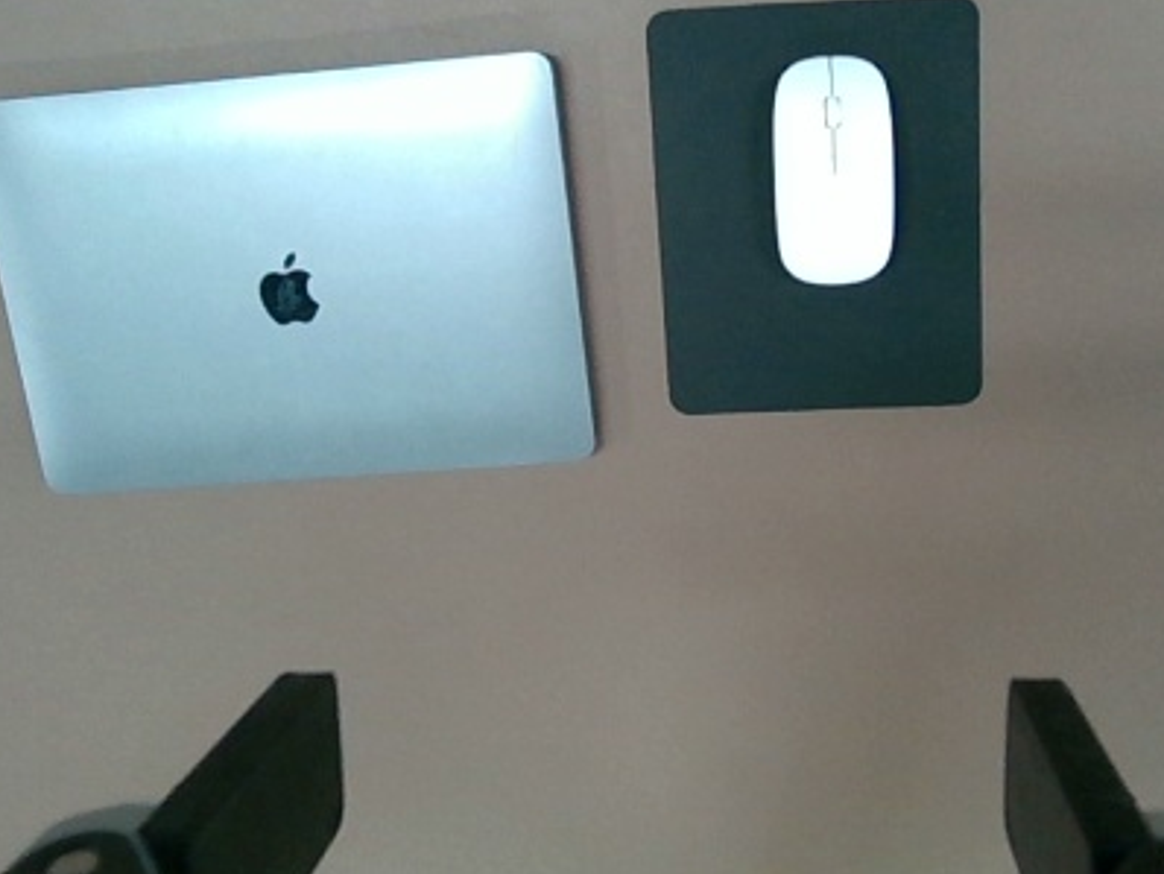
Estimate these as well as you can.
1. Does the laptop fit in 0.1 m of space side to side? Reply YES or NO.
NO
2. Give your best guess for how wide the white mouse is. Report lengths in metres. Digits only.
0.058
3. How long is the laptop please (metres)? Digits only.
0.305
4. how far between the white mouse at <834, 147> and the laptop at <276, 279>
Report lengths in metres. Digits only.
0.296
5. What's your best estimate of how long the white mouse is (metres)? Digits only.
0.114
6. I want to know how far the white mouse is from the camera. Report lengths in metres. Digits only.
0.564
